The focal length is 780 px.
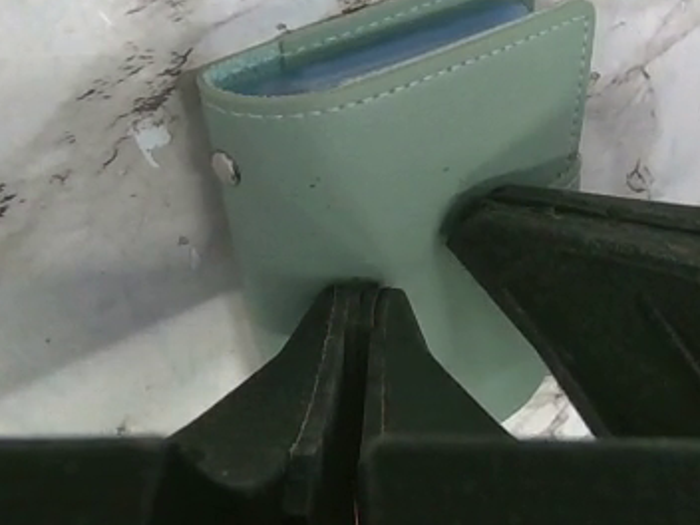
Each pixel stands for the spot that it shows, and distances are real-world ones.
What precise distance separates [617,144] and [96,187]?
0.140m

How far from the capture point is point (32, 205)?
0.128 m

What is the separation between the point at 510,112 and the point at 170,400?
9.1 centimetres

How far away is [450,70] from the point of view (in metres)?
0.129

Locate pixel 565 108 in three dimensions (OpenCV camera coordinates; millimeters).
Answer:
(43, -31, 151)

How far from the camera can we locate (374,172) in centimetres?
13.3

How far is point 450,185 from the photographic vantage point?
145mm

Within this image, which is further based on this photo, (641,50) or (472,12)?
(641,50)

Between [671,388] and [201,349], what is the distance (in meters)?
0.092

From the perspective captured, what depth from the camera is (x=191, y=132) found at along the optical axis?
0.448 feet

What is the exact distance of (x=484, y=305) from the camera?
171mm

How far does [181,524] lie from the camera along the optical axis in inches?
1.50

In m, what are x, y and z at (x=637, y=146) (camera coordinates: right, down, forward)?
(0.081, -0.033, 0.214)

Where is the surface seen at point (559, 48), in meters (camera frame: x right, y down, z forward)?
(0.039, -0.040, 0.140)

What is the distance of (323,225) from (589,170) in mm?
101

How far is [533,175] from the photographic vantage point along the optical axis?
156 mm

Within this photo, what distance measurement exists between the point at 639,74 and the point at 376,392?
0.144m

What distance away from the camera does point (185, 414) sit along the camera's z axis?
171 millimetres

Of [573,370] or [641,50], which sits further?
[641,50]

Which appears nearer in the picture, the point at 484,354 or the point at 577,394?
the point at 577,394

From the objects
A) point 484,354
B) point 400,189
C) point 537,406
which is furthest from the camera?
point 537,406

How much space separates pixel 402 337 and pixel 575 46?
0.070m

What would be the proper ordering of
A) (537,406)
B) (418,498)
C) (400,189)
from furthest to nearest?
(537,406) > (400,189) > (418,498)
